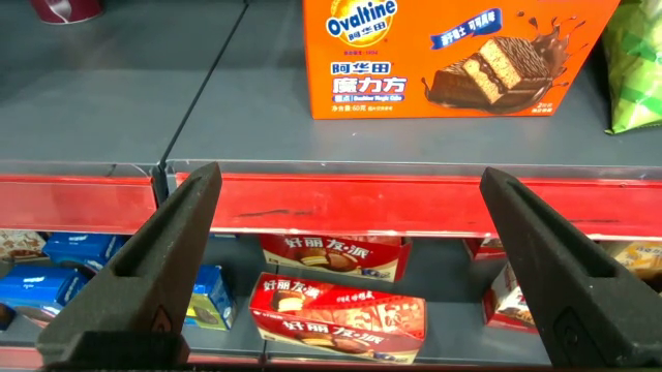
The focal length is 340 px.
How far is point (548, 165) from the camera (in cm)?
21.2
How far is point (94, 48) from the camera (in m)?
0.34
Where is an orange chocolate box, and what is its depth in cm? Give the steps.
Position in the image: (364, 323)
Edges: (250, 305), (425, 334)
Span in the image = √((425 − 250)² + (334 − 305)²) = 177 px
Real span ≈ 24.5 cm
Distance = focal length × real span ÷ span in the image = 340 × 24.5 ÷ 177 = 47.1 cm
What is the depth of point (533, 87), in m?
0.23
